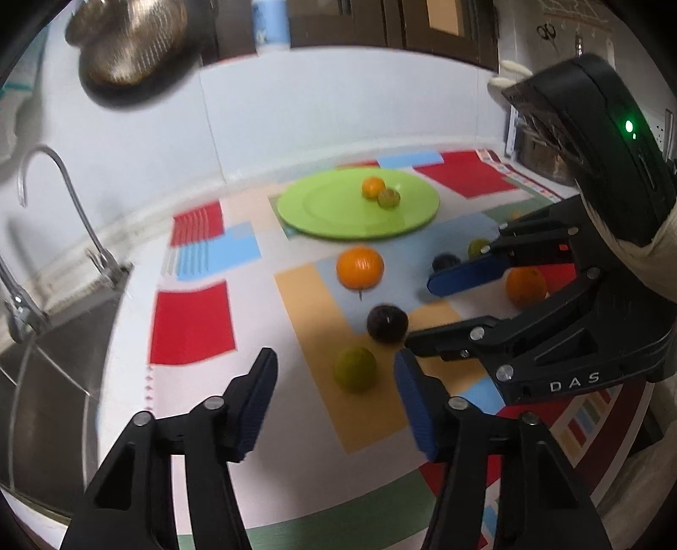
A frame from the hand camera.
The nearer to the camera, of the spot at pixel (519, 468) and the spot at pixel (171, 271), is the spot at pixel (519, 468).
The spot at pixel (395, 463) appears at a camera distance of 12cm.
From the viewpoint of this photo, the spot at pixel (510, 264) is 13cm away.
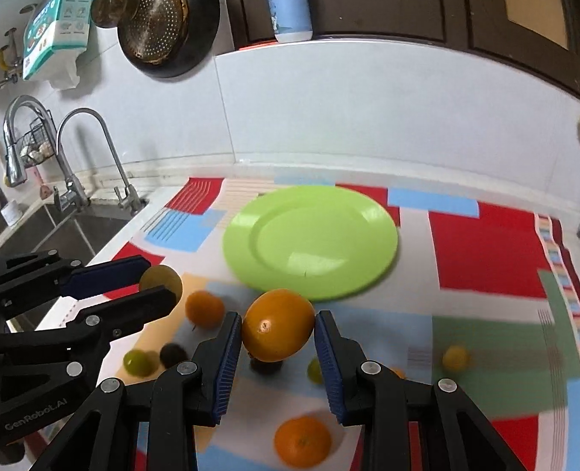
The nearer to the camera, of the spot at pixel (345, 315) and the spot at pixel (282, 250), is the spot at pixel (345, 315).
The spot at pixel (205, 200) appears at a camera distance of 45cm.
From the viewpoint of this photo, the spot at pixel (119, 429) is 4cm away.
